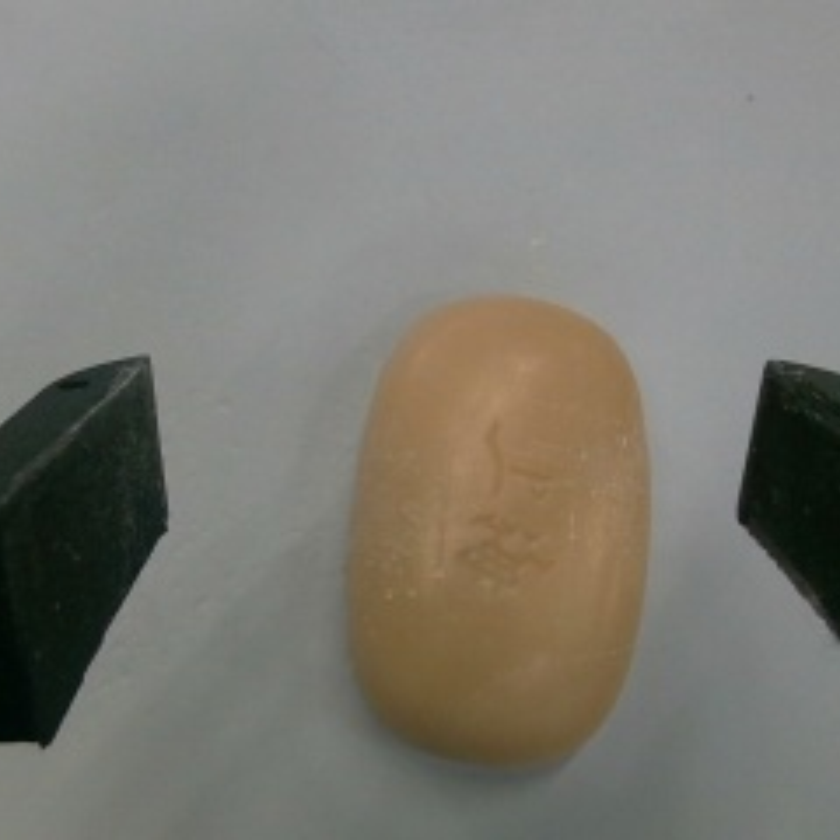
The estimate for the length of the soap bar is 8.9 cm.
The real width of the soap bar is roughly 5.5 cm.
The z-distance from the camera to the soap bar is 14.0 cm.
